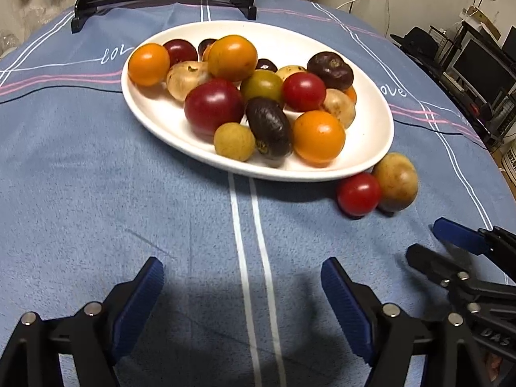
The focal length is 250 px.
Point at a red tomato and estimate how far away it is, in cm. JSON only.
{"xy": [357, 192], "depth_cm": 15.1}
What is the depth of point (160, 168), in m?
0.16
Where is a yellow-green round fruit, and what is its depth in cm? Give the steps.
Location: (233, 139)
Edges: (214, 135), (254, 147)
Apparent span = sqrt((254 - 214)**2 + (147 - 135)**2) = 42 px
Real span ~ 2.5 cm
Depth = focal length * real span / apparent span = 250 * 2.5 / 42 = 14.9 cm
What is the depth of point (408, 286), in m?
0.14
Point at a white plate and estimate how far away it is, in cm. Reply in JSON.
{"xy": [369, 136], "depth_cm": 19.8}
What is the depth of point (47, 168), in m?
0.14
